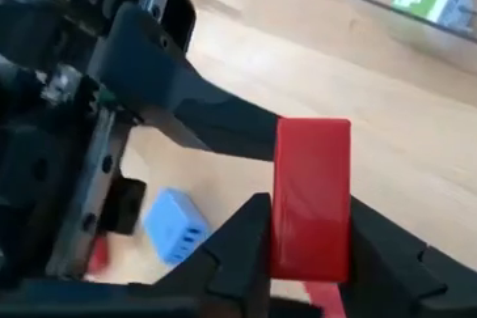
1. is the red block seen at (312,198) more than 4 cm across
Answer yes or no.
no
2. Assuming the camera doesn't move, which way should the red block seen at (312,198) be pushed sideways so it sits in the horizontal centre of the image?
left
